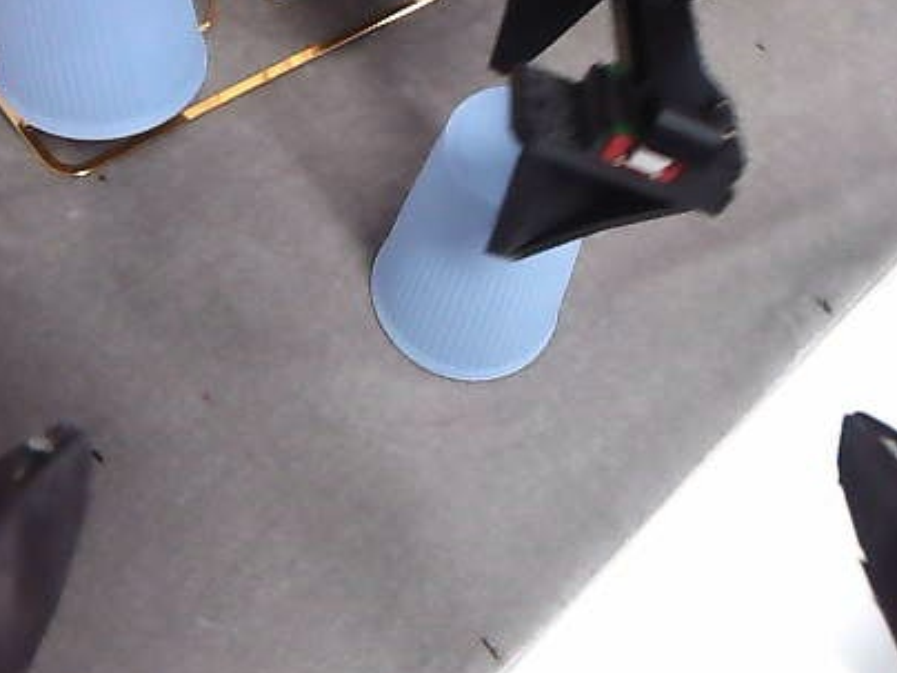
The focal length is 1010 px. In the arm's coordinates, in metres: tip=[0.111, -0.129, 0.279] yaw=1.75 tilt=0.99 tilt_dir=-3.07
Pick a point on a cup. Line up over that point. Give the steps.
Cup: pixel (465, 283)
Going straight down, the gripper lands: below the image
Gap right in the image ≈ 0.031 m
Gap up in the image ≈ 0.149 m
Image right, in the arm's axes = (cos(yaw), sin(yaw)) = (cos(1.75), sin(1.75)) = (-0.178, 0.984)
Image up, in the arm's axes = (-sin(yaw), cos(yaw)) = (-0.984, -0.178)
Move = gap right × image right + gap up × image up = 0.031 × (-0.178, 0.984) + 0.149 × (-0.984, -0.178) = (-0.152, 0.004) m
Goal = tip + move = (0.111, -0.129) + (-0.152, 0.004) = (-0.041, -0.125) m
Distance to move = √((-0.152)² + 0.004²) = 0.152 m
Lined up to begin with (within 0.02 m)? 0.152 ≥ 0.02, so no
